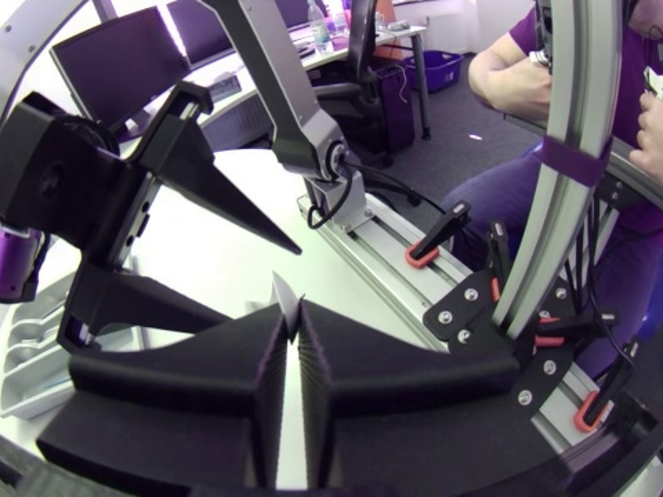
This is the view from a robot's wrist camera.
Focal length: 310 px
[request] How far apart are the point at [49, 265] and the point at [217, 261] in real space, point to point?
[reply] 22.9 in
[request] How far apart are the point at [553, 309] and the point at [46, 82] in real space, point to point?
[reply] 86.8 in
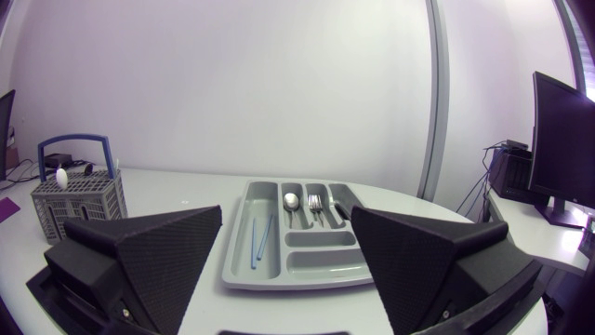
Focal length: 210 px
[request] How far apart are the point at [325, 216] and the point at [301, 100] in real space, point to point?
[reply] 17.7 in
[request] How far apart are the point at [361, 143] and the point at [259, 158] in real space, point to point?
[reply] 16.1 in
